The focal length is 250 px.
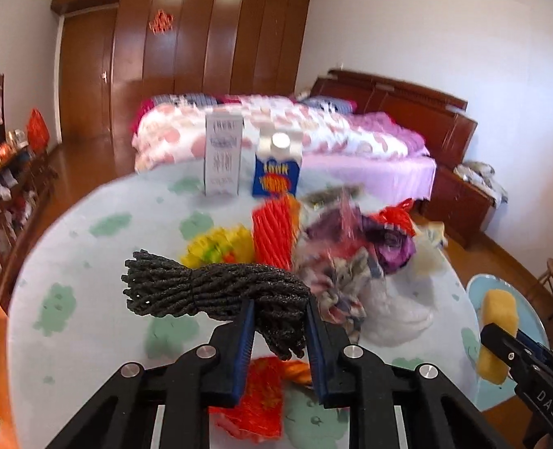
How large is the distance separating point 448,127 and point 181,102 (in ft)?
6.79

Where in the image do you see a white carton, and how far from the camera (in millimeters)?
(222, 156), 365 millimeters

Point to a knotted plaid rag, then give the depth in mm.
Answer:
(339,284), 194 mm

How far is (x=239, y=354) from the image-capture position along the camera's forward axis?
75mm

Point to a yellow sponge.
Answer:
(499, 309)

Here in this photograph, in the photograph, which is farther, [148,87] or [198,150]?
[148,87]

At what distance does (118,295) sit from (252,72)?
144.48 inches

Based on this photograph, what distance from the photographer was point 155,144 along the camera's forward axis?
2.867ft

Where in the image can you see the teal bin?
(531, 313)

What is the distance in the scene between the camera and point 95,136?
2749 mm

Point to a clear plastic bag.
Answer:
(397, 313)

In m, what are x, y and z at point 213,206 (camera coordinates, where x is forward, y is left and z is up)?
(0.361, 0.092, 0.026)

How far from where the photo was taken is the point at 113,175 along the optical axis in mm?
1904

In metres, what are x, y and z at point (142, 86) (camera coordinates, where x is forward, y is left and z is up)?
(2.483, 1.662, 1.764)

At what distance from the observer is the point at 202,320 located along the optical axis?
0.655 feet

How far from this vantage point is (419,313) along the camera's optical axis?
0.721 feet

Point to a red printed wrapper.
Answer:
(257, 403)

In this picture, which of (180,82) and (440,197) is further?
(180,82)

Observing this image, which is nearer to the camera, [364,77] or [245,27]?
[364,77]

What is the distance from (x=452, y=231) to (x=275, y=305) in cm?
205.3

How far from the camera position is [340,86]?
256.7cm

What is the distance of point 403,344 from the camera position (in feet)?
0.62

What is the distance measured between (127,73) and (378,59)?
9.636 ft
